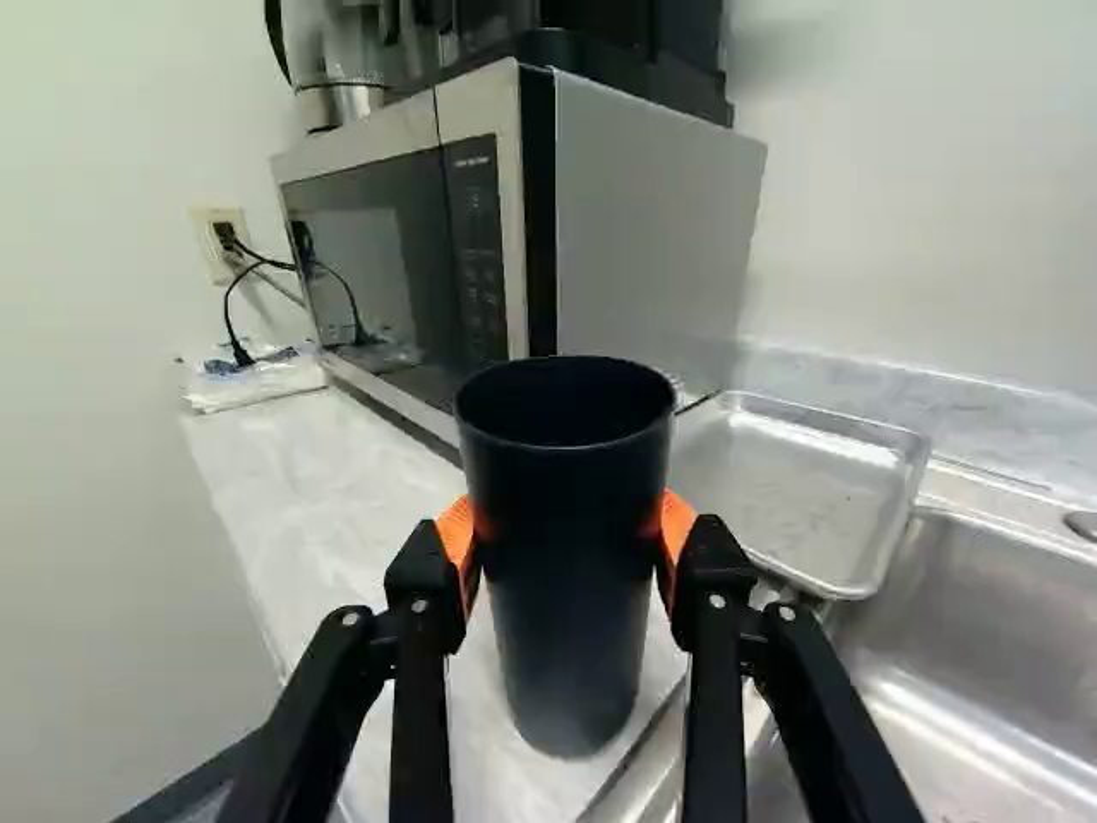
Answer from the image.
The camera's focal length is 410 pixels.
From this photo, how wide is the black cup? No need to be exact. 62 millimetres.
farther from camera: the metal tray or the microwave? The metal tray.
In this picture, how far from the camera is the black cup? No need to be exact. 133 millimetres.
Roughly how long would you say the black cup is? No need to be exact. 177 millimetres.
